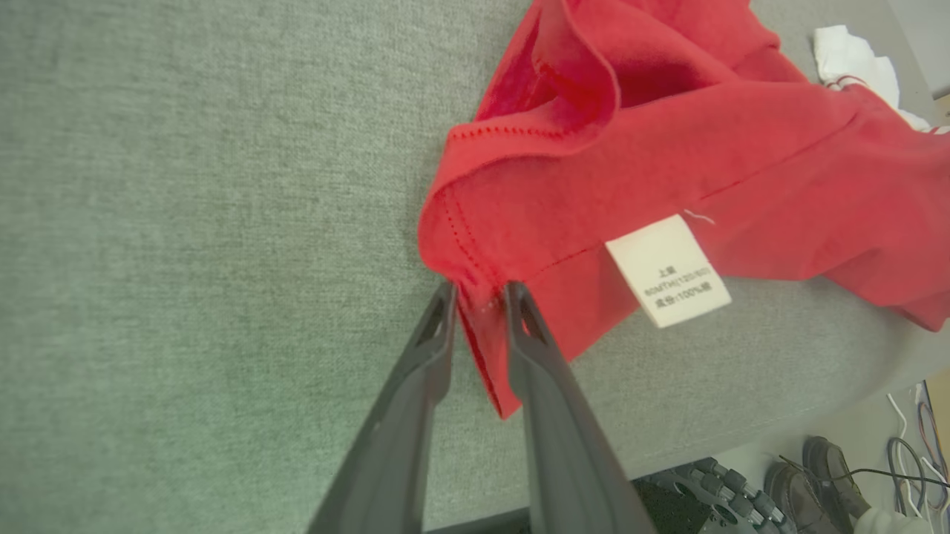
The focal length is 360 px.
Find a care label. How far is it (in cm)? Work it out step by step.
Location: (671, 277)
Edges: (634, 292), (703, 252)
Apparent size = √((703 − 634)² + (292 − 252)²) = 80 px
Real size ≈ 2.5 cm
Distance from the camera = focal length × real size ÷ apparent size = 360 × 2.5 ÷ 80 = 11.2 cm
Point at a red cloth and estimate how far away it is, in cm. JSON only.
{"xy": [651, 117], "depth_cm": 10.9}
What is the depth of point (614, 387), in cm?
15.0
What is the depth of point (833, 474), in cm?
70.8
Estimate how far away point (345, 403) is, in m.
0.11
